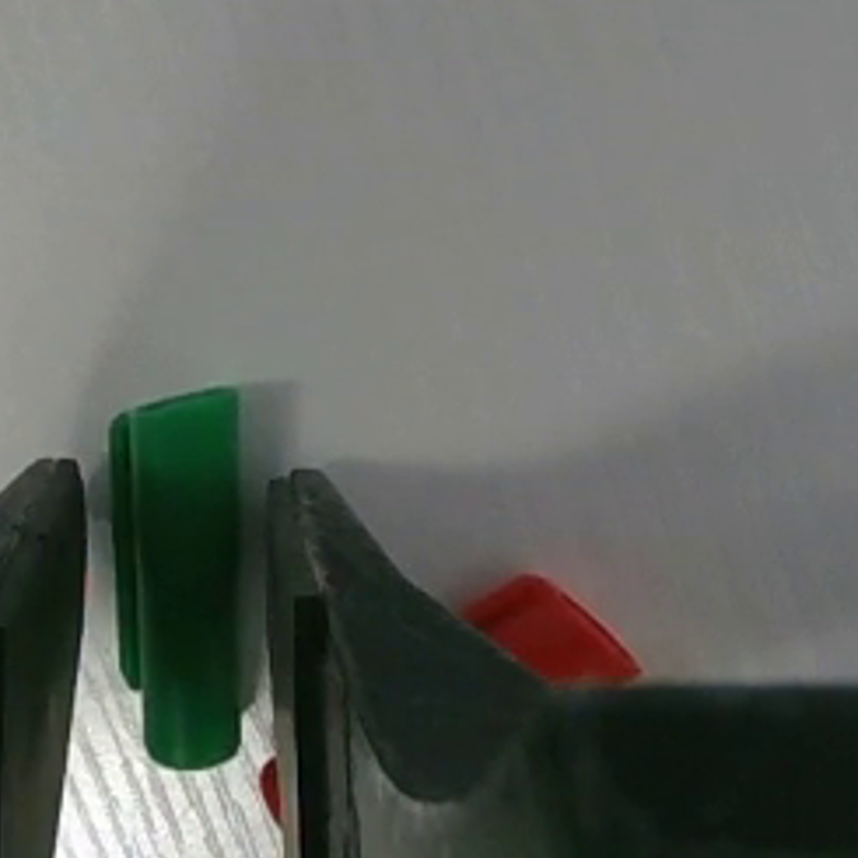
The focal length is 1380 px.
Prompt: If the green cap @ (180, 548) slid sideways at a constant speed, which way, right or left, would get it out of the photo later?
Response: Right.

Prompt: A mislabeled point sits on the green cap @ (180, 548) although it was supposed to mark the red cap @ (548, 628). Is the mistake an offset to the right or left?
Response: Left.

